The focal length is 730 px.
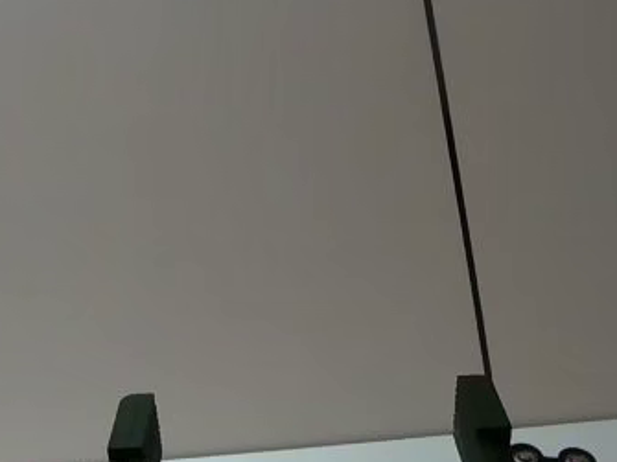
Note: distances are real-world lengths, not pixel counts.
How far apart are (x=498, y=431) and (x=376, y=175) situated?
0.276 metres

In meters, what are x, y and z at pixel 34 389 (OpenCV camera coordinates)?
(-0.201, 0.116, 0.531)

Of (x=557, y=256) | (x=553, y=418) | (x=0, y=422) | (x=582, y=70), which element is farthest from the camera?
(x=0, y=422)

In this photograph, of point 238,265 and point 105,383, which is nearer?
point 238,265

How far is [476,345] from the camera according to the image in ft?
1.537

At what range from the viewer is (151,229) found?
0.461 meters

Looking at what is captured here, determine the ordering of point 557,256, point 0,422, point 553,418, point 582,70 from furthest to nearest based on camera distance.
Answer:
point 0,422, point 553,418, point 557,256, point 582,70

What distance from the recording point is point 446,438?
494 mm

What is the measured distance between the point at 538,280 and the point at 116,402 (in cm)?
30.4

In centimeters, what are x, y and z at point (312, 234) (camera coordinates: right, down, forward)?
(0.2, 0.2, 44.9)

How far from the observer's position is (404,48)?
0.391m

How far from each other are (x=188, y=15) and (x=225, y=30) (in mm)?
22

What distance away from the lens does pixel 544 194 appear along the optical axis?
41.8 centimetres

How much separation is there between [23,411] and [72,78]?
266mm

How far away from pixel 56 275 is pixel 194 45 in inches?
7.47

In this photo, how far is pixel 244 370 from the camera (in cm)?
50.0

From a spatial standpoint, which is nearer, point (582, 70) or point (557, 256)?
point (582, 70)

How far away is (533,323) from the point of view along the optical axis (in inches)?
17.97

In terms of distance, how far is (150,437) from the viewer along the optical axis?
164mm

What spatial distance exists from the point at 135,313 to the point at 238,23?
0.693 feet

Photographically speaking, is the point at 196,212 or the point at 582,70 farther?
the point at 196,212

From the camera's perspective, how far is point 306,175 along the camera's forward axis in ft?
1.416

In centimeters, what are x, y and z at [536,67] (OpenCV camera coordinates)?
(12.2, -8.8, 38.7)
